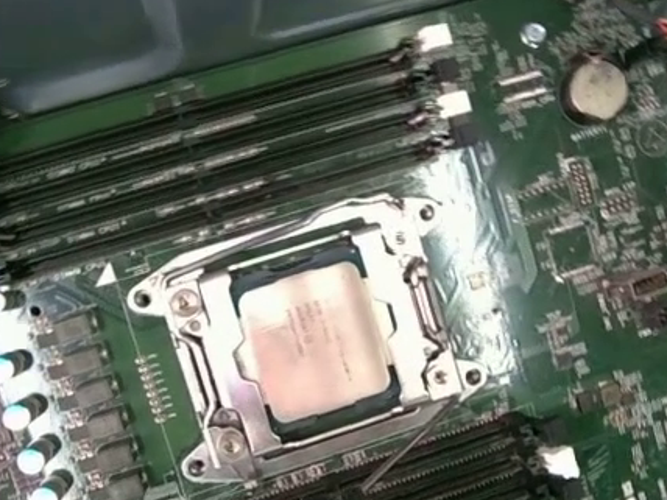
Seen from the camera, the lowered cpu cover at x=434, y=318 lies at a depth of 198 millimetres.
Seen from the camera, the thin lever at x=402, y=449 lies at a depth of 199 millimetres.
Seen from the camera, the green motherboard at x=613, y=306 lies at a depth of 214 millimetres.
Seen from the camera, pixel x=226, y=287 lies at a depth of 187 millimetres.
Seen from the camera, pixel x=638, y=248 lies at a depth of 216 millimetres.
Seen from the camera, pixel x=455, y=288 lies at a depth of 205 millimetres.
